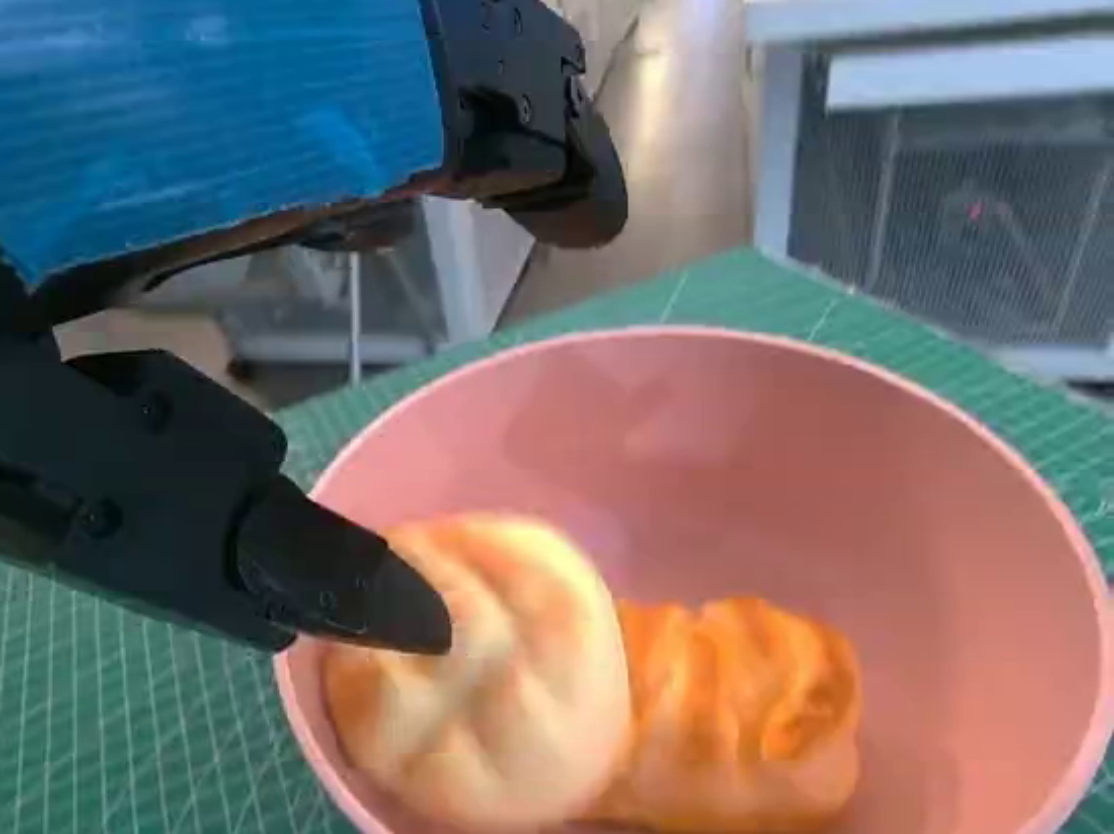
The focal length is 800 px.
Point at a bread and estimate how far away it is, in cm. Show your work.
Position in the image: (746, 689)
Edges: (634, 713), (857, 722)
Apparent size = √((857 - 634)² + (722 - 713)²) = 223 px
Physical size ≈ 5.2 cm
Depth = focal length · physical size / apparent size = 800 · 5.2 / 223 = 18.7 cm
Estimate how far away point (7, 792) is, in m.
0.273
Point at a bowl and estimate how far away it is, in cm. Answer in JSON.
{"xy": [715, 462], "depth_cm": 27.9}
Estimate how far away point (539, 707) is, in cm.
16.6
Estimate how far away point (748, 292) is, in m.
0.472
